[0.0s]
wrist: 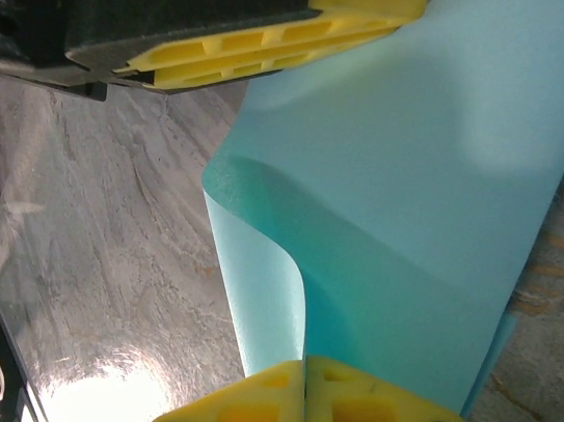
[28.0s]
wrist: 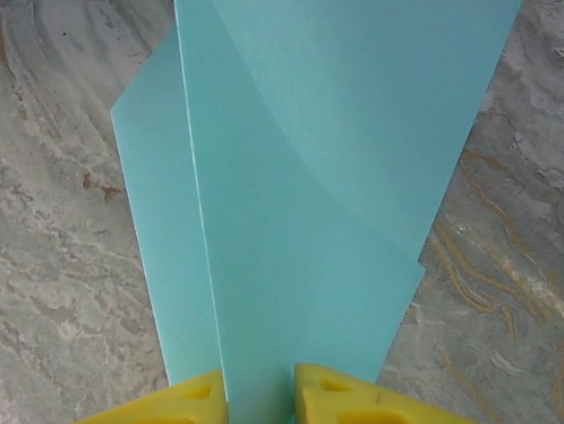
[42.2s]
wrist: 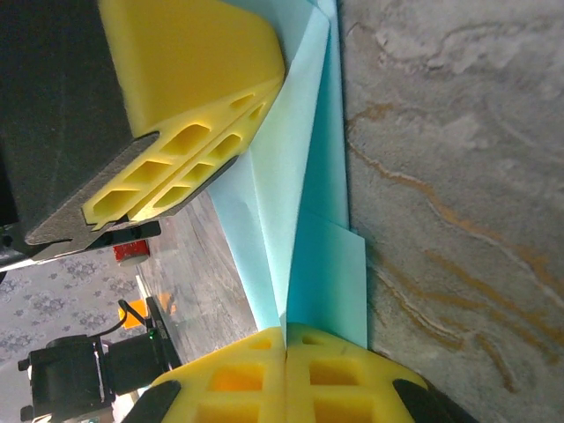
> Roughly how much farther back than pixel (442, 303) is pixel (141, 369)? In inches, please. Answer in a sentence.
From the viewpoint, pixel (141, 369) is farther than pixel (442, 303) by approximately 13.8 in.
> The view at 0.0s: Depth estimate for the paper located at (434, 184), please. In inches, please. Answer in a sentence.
Measured from the camera, the paper located at (434, 184) is 3.6 in away.
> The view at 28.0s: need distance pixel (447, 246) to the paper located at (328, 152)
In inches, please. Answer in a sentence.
The vector from pixel (447, 246) to the paper located at (328, 152) has a length of 1.6 in.
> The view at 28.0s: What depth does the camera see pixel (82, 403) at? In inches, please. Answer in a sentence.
Along the camera's viewing axis, pixel (82, 403) is 4.1 in out.
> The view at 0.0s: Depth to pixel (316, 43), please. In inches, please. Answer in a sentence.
Measured from the camera, pixel (316, 43) is 3.7 in away.
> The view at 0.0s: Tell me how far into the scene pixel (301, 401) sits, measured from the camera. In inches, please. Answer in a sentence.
Along the camera's viewing axis, pixel (301, 401) is 2.7 in out.
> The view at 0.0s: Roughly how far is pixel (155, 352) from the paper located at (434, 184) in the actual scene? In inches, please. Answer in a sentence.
Going straight from pixel (155, 352) to the paper located at (434, 184) covers 5.5 in.
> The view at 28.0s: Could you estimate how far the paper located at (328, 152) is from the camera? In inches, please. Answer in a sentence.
The paper located at (328, 152) appears at a camera distance of 5.0 in.
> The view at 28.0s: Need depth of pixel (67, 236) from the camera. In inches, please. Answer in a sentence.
Looking through the camera, pixel (67, 236) is about 4.7 in away.
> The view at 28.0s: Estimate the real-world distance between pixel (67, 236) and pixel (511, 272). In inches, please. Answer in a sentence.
A straight line from pixel (67, 236) to pixel (511, 272) would be 4.8 in long.
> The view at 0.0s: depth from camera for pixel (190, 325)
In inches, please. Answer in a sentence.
Seen from the camera, pixel (190, 325) lies at a depth of 6.1 in.
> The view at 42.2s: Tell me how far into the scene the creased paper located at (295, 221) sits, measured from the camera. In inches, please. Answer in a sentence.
The camera sees the creased paper located at (295, 221) at a depth of 3.4 in.
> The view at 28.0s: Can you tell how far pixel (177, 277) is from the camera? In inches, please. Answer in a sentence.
In camera coordinates, pixel (177, 277) has a depth of 4.5 in.
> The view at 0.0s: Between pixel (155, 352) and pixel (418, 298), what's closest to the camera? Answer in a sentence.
Between pixel (418, 298) and pixel (155, 352), the nearer to the camera turns out to be pixel (418, 298).
